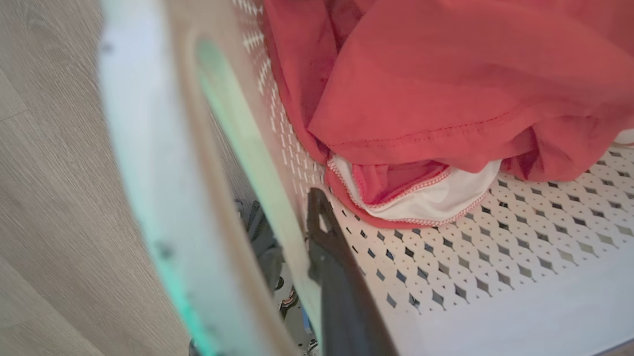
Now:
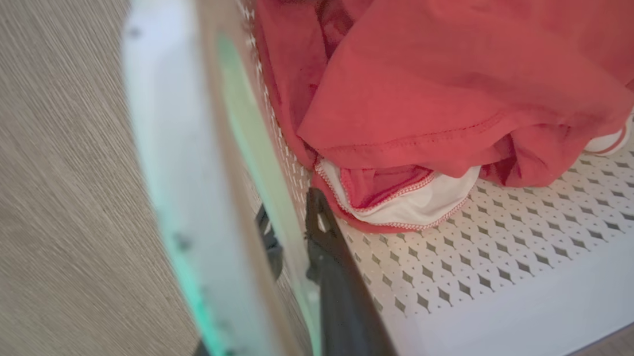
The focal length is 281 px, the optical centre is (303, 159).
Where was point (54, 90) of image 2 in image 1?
out of view
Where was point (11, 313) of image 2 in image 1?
[40, 125]
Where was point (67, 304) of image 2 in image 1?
[83, 119]
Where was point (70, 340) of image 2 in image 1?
[82, 155]
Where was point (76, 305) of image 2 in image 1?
[89, 120]
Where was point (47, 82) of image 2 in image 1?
out of view
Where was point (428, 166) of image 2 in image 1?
moved
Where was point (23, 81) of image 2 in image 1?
out of view
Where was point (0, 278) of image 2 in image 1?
[36, 90]
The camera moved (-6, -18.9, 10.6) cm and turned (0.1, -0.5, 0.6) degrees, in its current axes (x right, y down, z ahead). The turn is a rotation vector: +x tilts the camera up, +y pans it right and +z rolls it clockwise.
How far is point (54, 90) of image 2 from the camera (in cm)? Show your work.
In image 1: out of view, so can't triangulate
Estimated depth ≈ 19.0 cm
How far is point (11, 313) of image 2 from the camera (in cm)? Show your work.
In image 1: (40, 125)
Lens distortion: too large to triangulate
Estimated depth ≈ 25.2 cm
